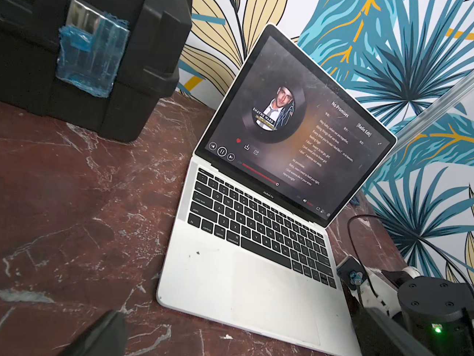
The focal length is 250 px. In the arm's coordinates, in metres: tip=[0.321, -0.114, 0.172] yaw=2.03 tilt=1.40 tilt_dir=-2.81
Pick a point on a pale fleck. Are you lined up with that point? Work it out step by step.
Pale fleck: at (228, 337)
Where the gripper would land, going straight down: below the picture
Gap right in the picture: about 0.099 m
Gap up in the picture: about 0.060 m
Picture right, in the arm's axes = (cos(yaw), sin(yaw)) = (cos(2.03), sin(2.03)) = (-0.443, 0.896)
Picture up, in the arm's axes = (-sin(yaw), cos(yaw)) = (-0.896, -0.443)
Move = gap right * picture right + gap up * picture up = 0.099 * (-0.443, 0.896) + 0.060 * (-0.896, -0.443) = (-0.098, 0.062) m
Target = tip + move = (0.321, -0.114) + (-0.098, 0.062) = (0.223, -0.052) m
Length of the move = sqrt((-0.098)^2 + 0.062^2) = 0.116 m
Lined up (within 0.02 m)? 0.116 >= 0.02, so no
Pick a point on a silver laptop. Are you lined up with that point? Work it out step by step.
Silver laptop: at (233, 283)
Where the gripper would land, going straight down: below the picture
Gap right in the picture: about 0.098 m
Gap up in the picture: about 0.112 m
Picture right, in the arm's axes = (cos(yaw), sin(yaw)) = (cos(2.03), sin(2.03)) = (-0.443, 0.896)
Picture up, in the arm's axes = (-sin(yaw), cos(yaw)) = (-0.896, -0.443)
Move = gap right * picture right + gap up * picture up = 0.098 * (-0.443, 0.896) + 0.112 * (-0.896, -0.443) = (-0.144, 0.038) m
Target = tip + move = (0.321, -0.114) + (-0.144, 0.038) = (0.177, -0.076) m
Length of the move = sqrt((-0.144)^2 + 0.038^2) = 0.149 m
Lined up (within 0.02 m)? 0.149 >= 0.02, so no
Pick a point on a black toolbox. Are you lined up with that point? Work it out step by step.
Black toolbox: at (24, 36)
Where the gripper would land, going straight down: below the picture
Gap right in the picture: about -0.182 m
Gap up in the picture: about 0.194 m
Picture right, in the arm's axes = (cos(yaw), sin(yaw)) = (cos(2.03), sin(2.03)) = (-0.443, 0.896)
Picture up, in the arm's axes = (-sin(yaw), cos(yaw)) = (-0.896, -0.443)
Move = gap right * picture right + gap up * picture up = -0.182 * (-0.443, 0.896) + 0.194 * (-0.896, -0.443) = (-0.093, -0.249) m
Target = tip + move = (0.321, -0.114) + (-0.093, -0.249) = (0.228, -0.363) m
Length of the move = sqrt((-0.093)^2 + (-0.249)^2) = 0.266 m
Lined up (within 0.02 m)? 0.266 >= 0.02, so no
